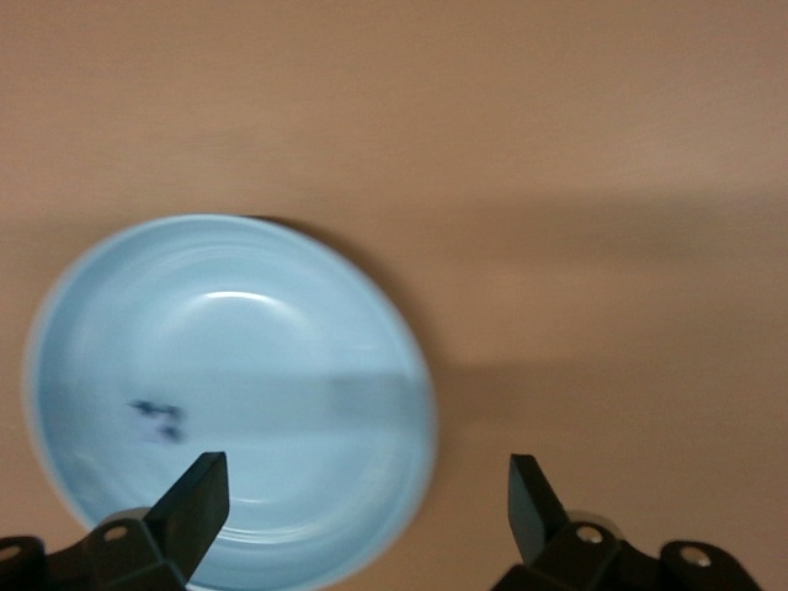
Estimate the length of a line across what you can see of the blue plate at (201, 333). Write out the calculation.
Actual size ≈ 20.0 cm
Edges: (30, 403), (432, 403)
Size in pixels = 432 - 30 = 402 px
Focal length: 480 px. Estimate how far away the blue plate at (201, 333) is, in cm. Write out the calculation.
Depth = focal length * actual size / size in pixels = 480 * 20.0 / 402 = 23.9 cm
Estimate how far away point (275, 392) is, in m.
0.247
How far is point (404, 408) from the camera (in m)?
0.230
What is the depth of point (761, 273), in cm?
22.4
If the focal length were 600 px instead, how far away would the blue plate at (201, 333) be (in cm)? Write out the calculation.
Depth = focal length * actual size / size in pixels = 600 * 20.0 / 402 = 29.9 cm
